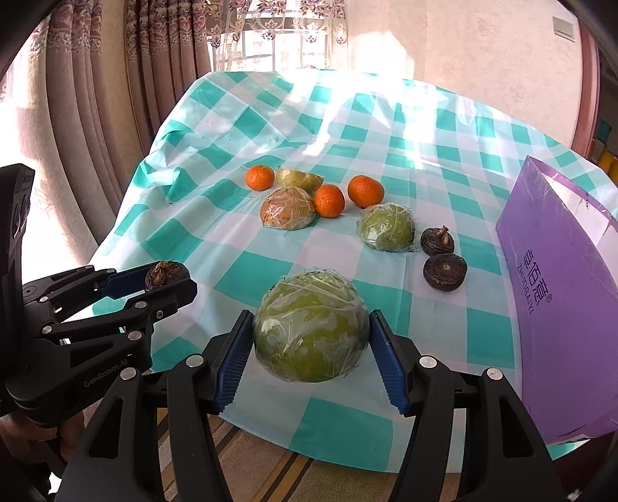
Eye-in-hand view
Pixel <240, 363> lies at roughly 0.090 m from the camera.
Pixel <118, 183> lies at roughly 0.552 m from the camera.
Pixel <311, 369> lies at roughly 0.089 m from the camera.
